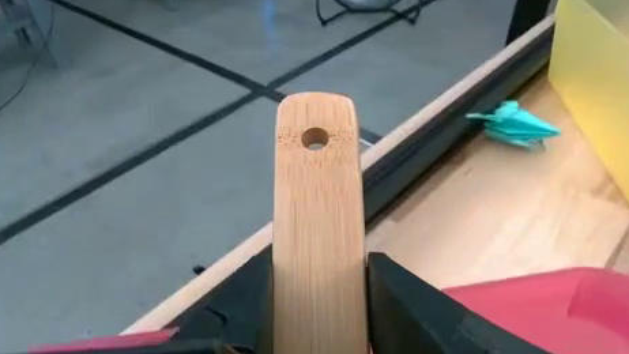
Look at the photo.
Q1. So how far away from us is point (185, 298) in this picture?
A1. About 18 cm.

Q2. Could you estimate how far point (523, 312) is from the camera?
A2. It's about 12 cm away.

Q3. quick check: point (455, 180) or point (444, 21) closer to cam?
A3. Point (455, 180), it seems.

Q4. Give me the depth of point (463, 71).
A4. I'd say 212 cm.

